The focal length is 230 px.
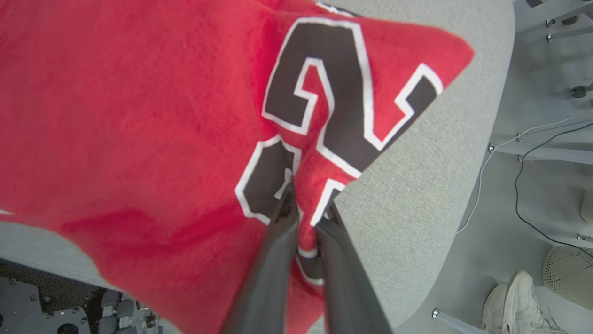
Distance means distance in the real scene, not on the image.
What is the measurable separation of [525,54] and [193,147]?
4.955 ft

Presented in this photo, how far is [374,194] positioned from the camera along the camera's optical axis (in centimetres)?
20.4

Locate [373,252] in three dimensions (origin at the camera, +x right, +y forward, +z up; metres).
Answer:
(0.070, 0.209, -0.078)

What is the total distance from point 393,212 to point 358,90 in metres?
0.171

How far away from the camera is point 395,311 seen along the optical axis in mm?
227

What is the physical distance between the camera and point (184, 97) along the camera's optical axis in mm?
106

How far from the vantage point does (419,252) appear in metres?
0.234

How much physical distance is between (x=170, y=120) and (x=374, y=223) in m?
0.178

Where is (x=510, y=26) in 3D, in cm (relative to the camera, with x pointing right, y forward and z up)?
(28.2, 28.8, 18.6)

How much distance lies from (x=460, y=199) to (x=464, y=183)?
19 mm

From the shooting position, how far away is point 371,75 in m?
0.072

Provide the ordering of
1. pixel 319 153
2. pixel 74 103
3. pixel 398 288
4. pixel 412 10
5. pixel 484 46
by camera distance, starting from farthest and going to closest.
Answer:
pixel 484 46 > pixel 398 288 > pixel 412 10 > pixel 74 103 > pixel 319 153

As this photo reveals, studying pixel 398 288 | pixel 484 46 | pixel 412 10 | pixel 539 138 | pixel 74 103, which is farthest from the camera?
pixel 539 138

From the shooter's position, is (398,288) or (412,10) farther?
(398,288)

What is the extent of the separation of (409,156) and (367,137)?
0.537ft

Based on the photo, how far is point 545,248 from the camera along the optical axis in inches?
46.92

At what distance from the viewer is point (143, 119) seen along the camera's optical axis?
10.6cm

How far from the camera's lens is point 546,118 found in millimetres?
1088

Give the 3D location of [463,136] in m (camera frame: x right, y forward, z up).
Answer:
(0.183, 0.249, 0.033)

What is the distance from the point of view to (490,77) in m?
0.267

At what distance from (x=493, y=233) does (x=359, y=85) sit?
125.5cm

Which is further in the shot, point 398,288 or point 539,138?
point 539,138

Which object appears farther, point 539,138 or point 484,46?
point 539,138
